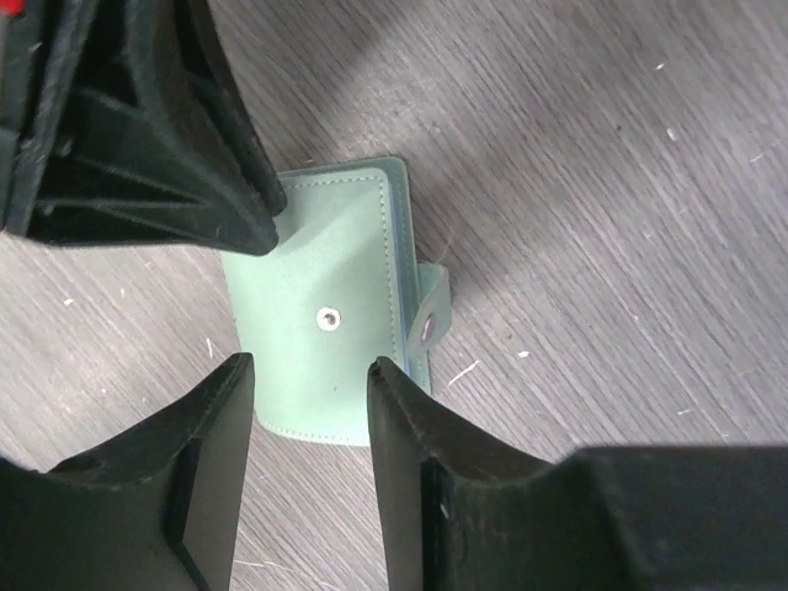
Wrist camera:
Report the depth value at the holder at pixel 344,246. Give it in cm.
19 cm.
For alignment with the holder at pixel 344,246, would you move the gripper left or right?
Right.
